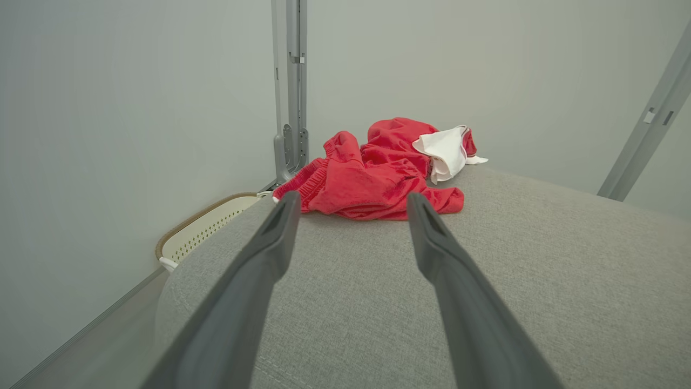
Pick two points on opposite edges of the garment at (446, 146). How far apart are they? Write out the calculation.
Actual size ≈ 7.5 cm
Edges: (439, 131), (459, 171)
Size in the image = √((459 − 439)² + (171 − 131)²) = 45 px
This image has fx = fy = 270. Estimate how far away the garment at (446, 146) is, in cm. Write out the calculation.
Depth = focal length × actual size ÷ size in the image = 270 × 7.5 ÷ 45 = 45.0 cm
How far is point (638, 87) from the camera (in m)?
0.59
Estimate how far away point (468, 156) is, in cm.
52.6
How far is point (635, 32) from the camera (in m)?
0.56
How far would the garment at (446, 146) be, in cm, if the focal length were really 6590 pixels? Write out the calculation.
Depth = focal length × actual size ÷ size in the image = 6590 × 7.5 ÷ 45 = 1098.3 cm
